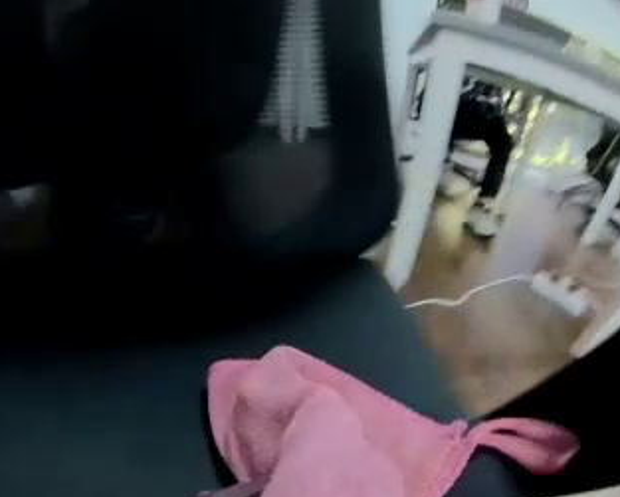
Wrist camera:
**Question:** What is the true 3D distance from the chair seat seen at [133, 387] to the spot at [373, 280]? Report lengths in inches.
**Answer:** 6.7in

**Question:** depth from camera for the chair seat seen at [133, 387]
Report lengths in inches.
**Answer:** 5.3in

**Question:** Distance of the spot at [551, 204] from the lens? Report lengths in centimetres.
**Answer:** 195.5cm

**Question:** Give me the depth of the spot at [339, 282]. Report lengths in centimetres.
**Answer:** 21.5cm

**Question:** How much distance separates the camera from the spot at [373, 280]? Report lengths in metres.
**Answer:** 0.217m

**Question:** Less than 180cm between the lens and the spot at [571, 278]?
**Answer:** Yes

